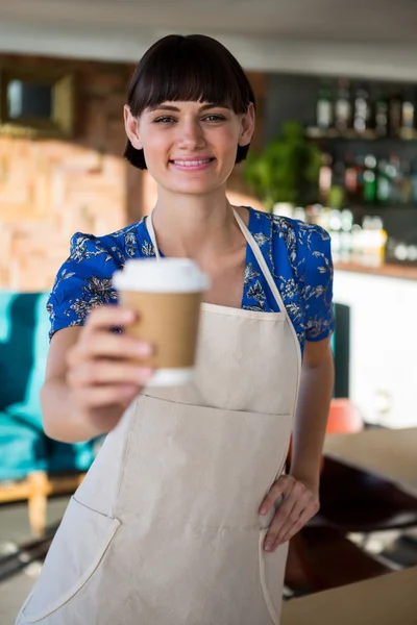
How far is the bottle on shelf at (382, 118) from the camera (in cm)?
784.0
